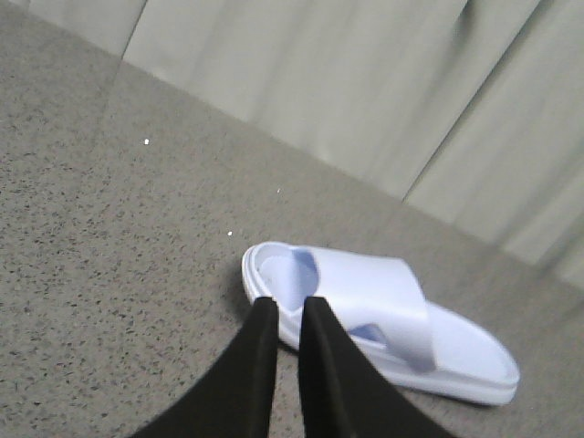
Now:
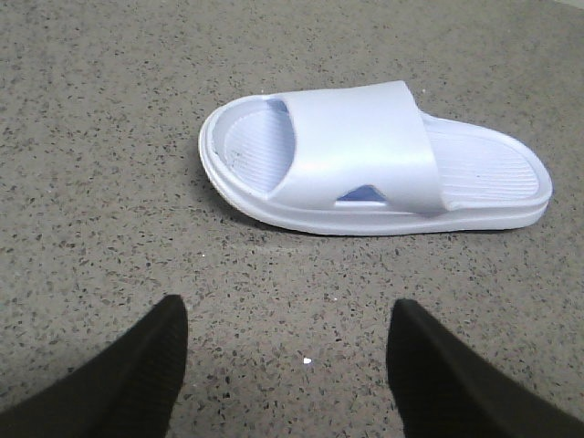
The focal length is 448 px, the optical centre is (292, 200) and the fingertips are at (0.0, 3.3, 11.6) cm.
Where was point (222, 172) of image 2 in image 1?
[259, 285]
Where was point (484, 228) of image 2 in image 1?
[464, 397]
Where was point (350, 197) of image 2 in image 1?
[358, 333]
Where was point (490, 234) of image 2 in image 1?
[468, 406]
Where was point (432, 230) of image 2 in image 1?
[420, 387]
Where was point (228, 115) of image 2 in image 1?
[265, 250]
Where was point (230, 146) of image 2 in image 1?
[263, 272]
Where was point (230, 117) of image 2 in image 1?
[266, 252]
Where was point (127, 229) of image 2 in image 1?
[168, 316]
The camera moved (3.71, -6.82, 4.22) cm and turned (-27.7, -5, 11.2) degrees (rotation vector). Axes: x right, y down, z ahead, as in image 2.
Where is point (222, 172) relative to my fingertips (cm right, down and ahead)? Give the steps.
Match in image 1: (259, 285)
Lens distortion: small
Without the rotation = (259, 285) rotated by (27.7, 5, -11.2) degrees = (294, 66)
Shift in y = 66 − 172 = -106 px
Pixels from centre = 66 − 200 = -134 px
Depth = (focal length × move down − pixels from centre × move ahead) ÷ shift = (448 × (-6.82) − (-134) × 4.22) ÷ (-106) = (-3055.36 − (-565.48)) ÷ (-106) = -2489.88 ÷ (-106) = 23.5 cm
Right of the camera = (x − centre x) × depth ÷ focal length = (222 − 292) × 23.5 ÷ 448 = -3.7 cm
Down from the camera = (y − centre y) × depth ÷ focal length = (172 − 200) × 23.5 ÷ 448 = -1.5 cm
Offset = (right, down, depth) − fingertips = (-3.7, -1.5, 23.5) − (0.0, 3.3, 11.6) = (-3.7, -4.8, 11.9) cm
Is that point where the fingertips would close? no
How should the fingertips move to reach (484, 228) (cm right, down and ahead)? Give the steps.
Match in image 1: (464, 397)
Lens distortion: small
Without the rotation = (464, 397) rotated by (27.7, 5, -11.2) degrees = (511, 134)
Shift in y = 134 − 228 = -94 px
Pixels from centre = 134 − 200 = -66 px
Depth = (focal length × move down − pixels from centre × move ahead) ÷ shift = (448 × (-6.82) − (-66) × 4.22) ÷ (-94) = (-3055.36 − (-278.52)) ÷ (-94) = -2776.84 ÷ (-94) = 29.5 cm
Right of the camera = (x − centre x) × depth ÷ focal length = (484 − 292) × 29.5 ÷ 448 = 12.6 cm
Down from the camera = (y − centre y) × depth ÷ focal length = (228 − 200) × 29.5 ÷ 448 = 1.8 cm
Offset = (right, down, depth) − fingertips = (12.6, 1.8, 29.5) − (0.0, 3.3, 11.6) = (12.6, -1.5, 17.9) cm
Is that point where the fingertips would close? no
